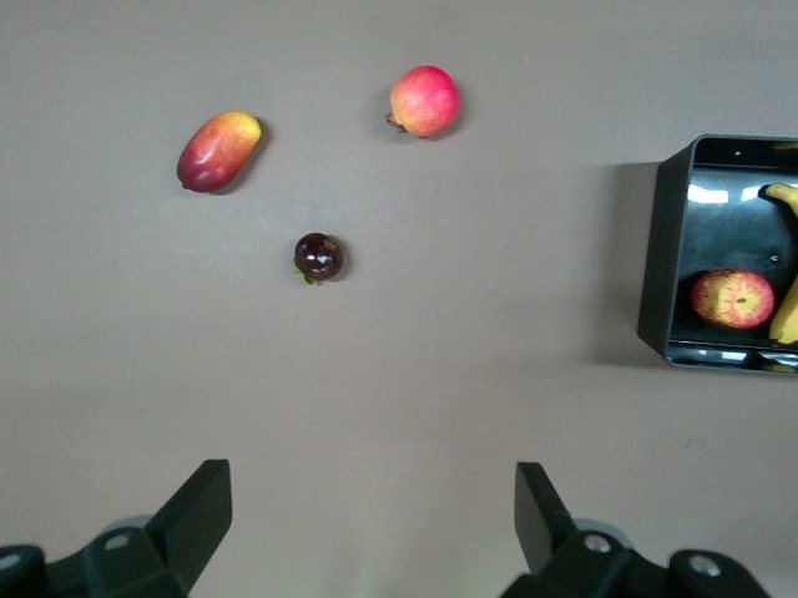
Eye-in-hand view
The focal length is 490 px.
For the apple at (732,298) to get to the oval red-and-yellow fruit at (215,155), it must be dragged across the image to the left.
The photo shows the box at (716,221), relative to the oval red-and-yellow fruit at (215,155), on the right.
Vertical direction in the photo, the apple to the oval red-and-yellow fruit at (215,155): up.
